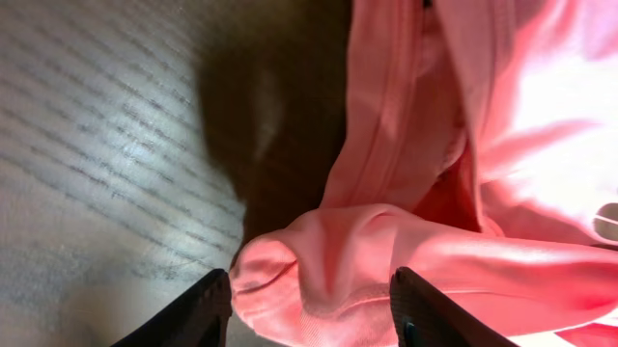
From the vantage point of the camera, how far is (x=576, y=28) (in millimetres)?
102

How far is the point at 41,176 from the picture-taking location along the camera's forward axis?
97 mm

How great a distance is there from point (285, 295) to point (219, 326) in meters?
0.035

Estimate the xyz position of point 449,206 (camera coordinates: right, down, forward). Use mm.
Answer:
(55, 13, 125)

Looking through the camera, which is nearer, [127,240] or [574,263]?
[127,240]

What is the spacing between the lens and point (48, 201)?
10.1cm

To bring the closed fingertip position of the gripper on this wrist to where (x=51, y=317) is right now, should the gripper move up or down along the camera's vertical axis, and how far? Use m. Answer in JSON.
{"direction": "down", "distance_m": 0.022}

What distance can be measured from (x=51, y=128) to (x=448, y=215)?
0.140m

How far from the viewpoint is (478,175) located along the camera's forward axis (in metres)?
0.118

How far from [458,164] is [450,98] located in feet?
0.084

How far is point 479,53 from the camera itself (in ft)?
0.329

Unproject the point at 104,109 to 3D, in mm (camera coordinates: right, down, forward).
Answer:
(-62, -19, 93)

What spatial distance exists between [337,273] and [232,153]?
0.179 feet

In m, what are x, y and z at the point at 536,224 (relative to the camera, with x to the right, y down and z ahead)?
(0.100, 0.022, 0.137)

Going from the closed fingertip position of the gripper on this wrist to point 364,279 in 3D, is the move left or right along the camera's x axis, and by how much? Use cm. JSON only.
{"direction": "right", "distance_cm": 2.0}

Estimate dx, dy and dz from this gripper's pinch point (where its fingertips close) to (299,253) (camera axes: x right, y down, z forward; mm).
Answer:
(-3, -7, 10)

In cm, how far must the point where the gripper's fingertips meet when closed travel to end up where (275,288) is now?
2.6

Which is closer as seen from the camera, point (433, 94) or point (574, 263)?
point (433, 94)

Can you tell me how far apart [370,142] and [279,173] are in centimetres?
3.5

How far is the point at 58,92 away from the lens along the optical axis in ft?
0.291

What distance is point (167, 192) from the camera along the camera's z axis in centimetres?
10.8

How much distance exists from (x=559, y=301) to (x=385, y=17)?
14.3 centimetres

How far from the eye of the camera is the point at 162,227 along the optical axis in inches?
4.48

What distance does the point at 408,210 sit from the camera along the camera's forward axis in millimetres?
124

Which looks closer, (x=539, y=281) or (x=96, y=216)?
(x=96, y=216)
